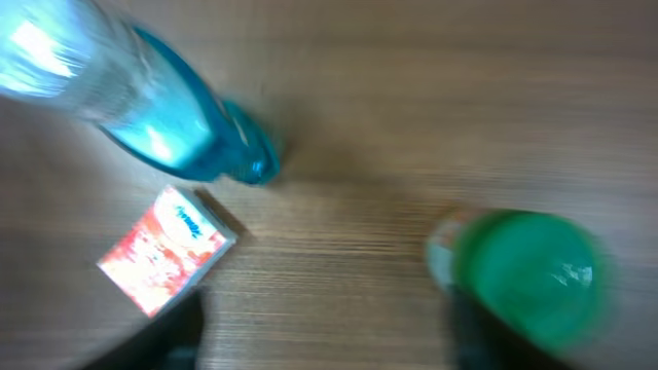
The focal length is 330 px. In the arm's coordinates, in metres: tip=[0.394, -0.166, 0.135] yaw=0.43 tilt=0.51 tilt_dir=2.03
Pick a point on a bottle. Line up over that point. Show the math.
Bottle: at (87, 66)
Spot straight below the gripper: (330, 243)
Offset right in the image ≈ -0.060 m
Offset up in the image ≈ 0.063 m
Image right, in the arm's axes = (cos(yaw), sin(yaw)) = (cos(0.43), sin(0.43)) = (0.909, 0.417)
Image up, in the arm's axes = (-sin(yaw), cos(yaw)) = (-0.417, 0.909)
Move = offset right × image right + offset up × image up = -0.060 × (0.909, 0.417) + 0.063 × (-0.417, 0.909) = (-0.081, 0.032) m
Goal = tip + move = (0.394, -0.166) + (-0.081, 0.032) = (0.313, -0.134) m
Length of the move = √((-0.081)² + 0.032²) = 0.087 m
Lined up before the move (within 0.02 m)? 0.087 ≥ 0.02, so no
